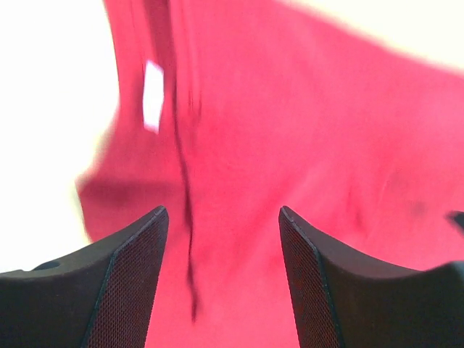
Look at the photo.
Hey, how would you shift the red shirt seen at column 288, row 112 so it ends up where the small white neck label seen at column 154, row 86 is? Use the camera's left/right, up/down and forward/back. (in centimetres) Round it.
left by 10 cm, up by 1 cm and back by 4 cm
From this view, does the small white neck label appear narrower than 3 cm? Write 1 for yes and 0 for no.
1
